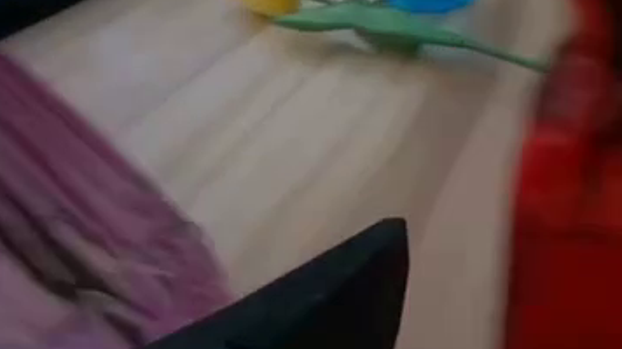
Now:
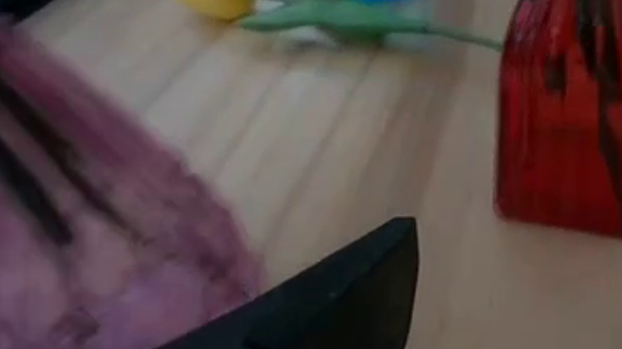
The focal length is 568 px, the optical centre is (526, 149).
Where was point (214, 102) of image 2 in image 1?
[238, 94]
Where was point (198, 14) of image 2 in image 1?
[242, 9]
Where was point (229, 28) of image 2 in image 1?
[269, 25]
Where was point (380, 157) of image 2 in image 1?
[390, 169]
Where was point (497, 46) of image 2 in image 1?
[534, 67]
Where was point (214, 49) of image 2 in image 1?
[251, 43]
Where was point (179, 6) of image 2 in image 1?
out of view
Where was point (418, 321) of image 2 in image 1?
out of view
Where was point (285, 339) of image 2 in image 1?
on the gripper
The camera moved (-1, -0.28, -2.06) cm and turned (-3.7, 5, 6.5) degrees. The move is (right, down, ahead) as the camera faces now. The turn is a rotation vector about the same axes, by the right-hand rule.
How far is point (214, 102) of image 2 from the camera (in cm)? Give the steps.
Match in image 1: (238, 94)
Lens distortion: small
Corrected for the turn = (238, 94) rotated by (3.7, -5, -6.5) degrees = (164, 91)
Shift in x = 164 - 214 = -50 px
Pixels from centre = 164 - 526 = -362 px
Depth = (focal length * move right - pixels from centre * move ahead) / shift = (568 * (-1) - (-362) * (-2.06)) / (-50) = (-568 - 745.72) / (-50) = -1313.72 / (-50) = 26.3 cm
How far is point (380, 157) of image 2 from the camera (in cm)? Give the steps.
Match in image 1: (390, 169)
Lens distortion: small
Corrected for the turn = (390, 169) rotated by (3.7, -5, -6.5) degrees = (338, 151)
Shift in x = 338 - 380 = -42 px
Pixels from centre = 338 - 526 = -188 px
Depth = (focal length * move right - pixels from centre * move ahead) / shift = (568 * (-1) - (-188) * (-2.06)) / (-42) = (-568 - 387.28) / (-42) = -955.28 / (-42) = 22.7 cm
